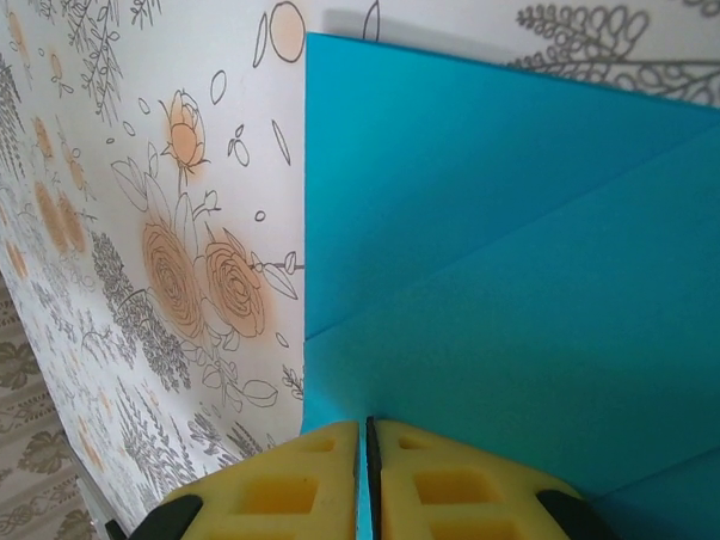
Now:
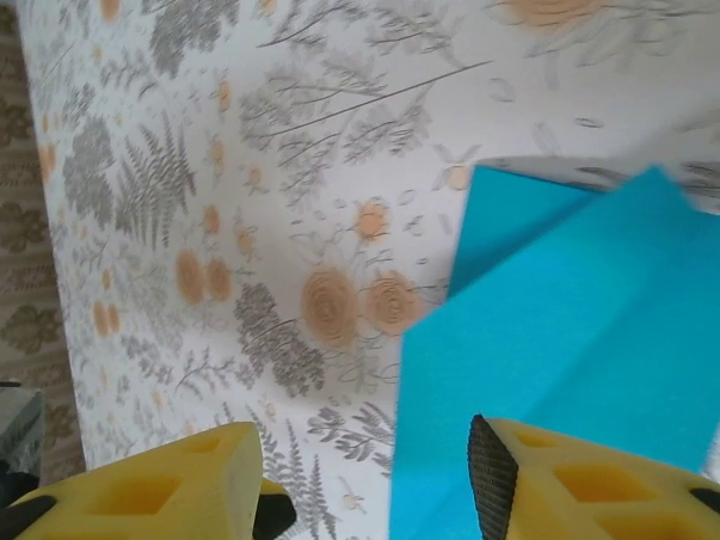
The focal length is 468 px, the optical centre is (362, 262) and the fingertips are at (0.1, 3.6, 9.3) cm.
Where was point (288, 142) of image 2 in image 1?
out of view
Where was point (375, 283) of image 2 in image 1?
[210, 249]
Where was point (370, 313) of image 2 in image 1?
[214, 296]
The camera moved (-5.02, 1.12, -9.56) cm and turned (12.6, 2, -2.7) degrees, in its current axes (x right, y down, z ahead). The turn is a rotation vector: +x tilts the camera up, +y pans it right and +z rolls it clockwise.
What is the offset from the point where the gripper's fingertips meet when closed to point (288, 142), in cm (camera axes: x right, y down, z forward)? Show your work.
Match in image 1: out of view, so can't triangulate
Depth by eye ~ 24.2 cm
Right of the camera = (x - centre x) * depth / focal length = (288 - 362) * 24.2 / 468 = -3.8 cm
Down from the camera = (y - centre y) * depth / focal length = (142 - 262) * 24.2 / 468 = -6.2 cm
Offset = (right, down, depth) - fingertips = (-3.8, -6.2, 24.2) - (0.1, 3.6, 9.3) = (-3.9, -9.8, 14.9) cm
Is that point where the fingertips would close? no
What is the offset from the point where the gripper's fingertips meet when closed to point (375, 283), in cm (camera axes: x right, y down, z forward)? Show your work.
Match in image 1: (210, 249)
Lens distortion: small
Without the rotation = (210, 249) rotated by (-12.6, -2, 2.7) degrees = (187, 346)
Shift in x = 187 - 375 = -188 px
Pixels from centre = 187 - 362 = -175 px
Depth = (focal length * move right - pixels from centre * move ahead) / shift = (468 * (-5.02) - (-175) * (-9.56)) / (-188) = (-2349.36 - 1673) / (-188) = -4022.36 / (-188) = 21.4 cm
Right of the camera = (x - centre x) * depth / focal length = (375 - 362) * 21.4 / 468 = 0.6 cm
Down from the camera = (y - centre y) * depth / focal length = (283 - 262) * 21.4 / 468 = 1.0 cm
Offset = (right, down, depth) - fingertips = (0.6, 1.0, 21.4) - (0.1, 3.6, 9.3) = (0.5, -2.6, 12.1) cm
Is that point where the fingertips would close? no
